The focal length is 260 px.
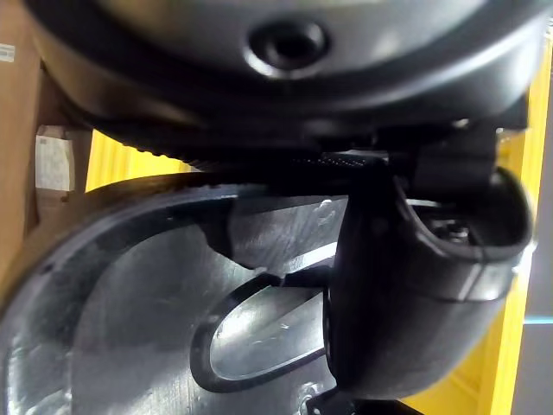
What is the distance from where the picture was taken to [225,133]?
0.053 m

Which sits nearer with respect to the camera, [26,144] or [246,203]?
[246,203]

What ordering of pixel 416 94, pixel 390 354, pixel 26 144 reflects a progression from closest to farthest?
pixel 416 94 → pixel 390 354 → pixel 26 144

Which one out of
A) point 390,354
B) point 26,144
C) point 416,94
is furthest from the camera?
point 26,144

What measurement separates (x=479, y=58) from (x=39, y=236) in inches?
4.08

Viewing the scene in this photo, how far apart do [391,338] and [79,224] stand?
0.084 meters

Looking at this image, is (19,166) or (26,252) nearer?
(26,252)

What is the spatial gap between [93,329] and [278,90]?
9.3cm

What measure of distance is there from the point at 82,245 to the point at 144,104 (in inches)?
1.59

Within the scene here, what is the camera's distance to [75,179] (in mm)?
471

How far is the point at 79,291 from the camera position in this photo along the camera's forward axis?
75 mm

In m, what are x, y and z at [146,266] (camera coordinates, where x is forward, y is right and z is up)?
(0.086, -0.047, -0.015)

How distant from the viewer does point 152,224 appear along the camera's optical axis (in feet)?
0.242

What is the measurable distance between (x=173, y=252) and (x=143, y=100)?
2.05 inches

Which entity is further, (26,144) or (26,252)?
(26,144)

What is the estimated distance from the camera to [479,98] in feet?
0.151

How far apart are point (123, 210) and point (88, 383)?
0.210ft

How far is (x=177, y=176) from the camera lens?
0.073 meters

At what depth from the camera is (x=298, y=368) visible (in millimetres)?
121

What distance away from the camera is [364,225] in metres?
0.063

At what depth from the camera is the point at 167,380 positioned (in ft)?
0.323

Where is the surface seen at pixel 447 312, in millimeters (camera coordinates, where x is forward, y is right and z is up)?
(53, 33, -19)

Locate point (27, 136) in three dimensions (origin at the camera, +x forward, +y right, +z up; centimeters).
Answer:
(45.8, -47.2, 15.4)
